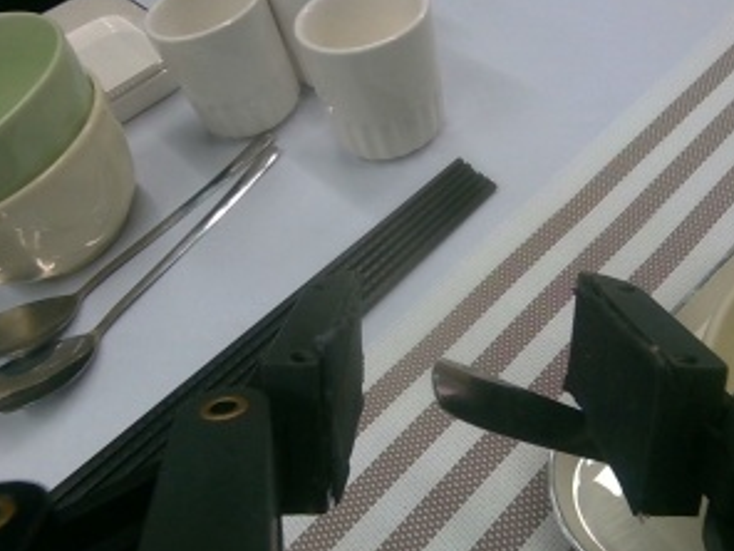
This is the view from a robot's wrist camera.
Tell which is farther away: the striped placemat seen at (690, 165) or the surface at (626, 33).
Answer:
The surface at (626, 33)
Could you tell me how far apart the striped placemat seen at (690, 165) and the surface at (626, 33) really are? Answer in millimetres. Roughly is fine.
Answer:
112 mm
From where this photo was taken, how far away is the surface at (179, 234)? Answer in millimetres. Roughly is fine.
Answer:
290 mm
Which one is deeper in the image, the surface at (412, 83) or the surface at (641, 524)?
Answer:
The surface at (412, 83)
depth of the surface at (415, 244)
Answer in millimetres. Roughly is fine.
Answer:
247 mm
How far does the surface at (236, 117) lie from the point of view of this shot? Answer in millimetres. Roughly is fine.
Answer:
308 mm
